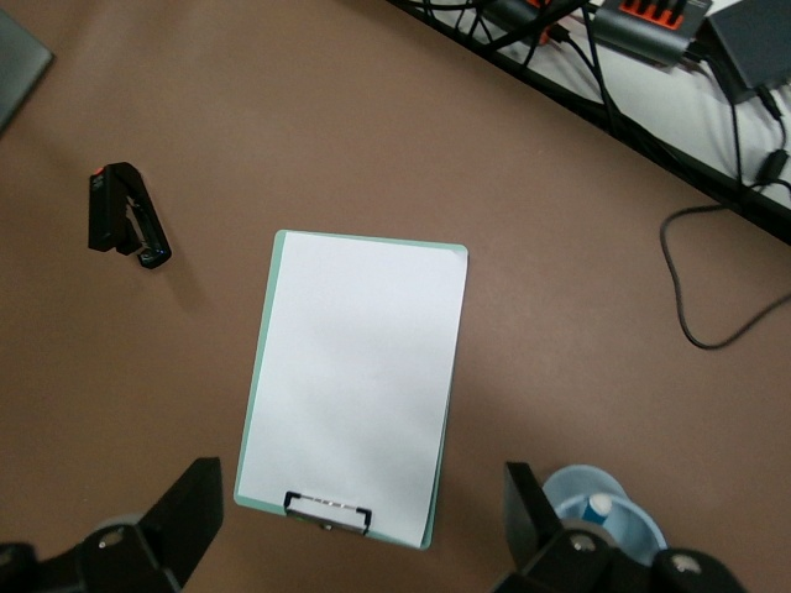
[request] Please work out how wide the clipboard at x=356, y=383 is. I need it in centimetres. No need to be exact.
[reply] 22 cm
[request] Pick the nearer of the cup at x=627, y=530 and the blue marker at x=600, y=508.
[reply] Closer: the blue marker
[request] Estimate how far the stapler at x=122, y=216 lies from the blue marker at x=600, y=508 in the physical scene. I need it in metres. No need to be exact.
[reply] I get 0.55 m.
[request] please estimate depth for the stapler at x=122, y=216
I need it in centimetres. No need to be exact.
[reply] 53 cm, roughly.
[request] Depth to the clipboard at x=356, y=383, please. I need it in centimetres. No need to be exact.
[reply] 50 cm.
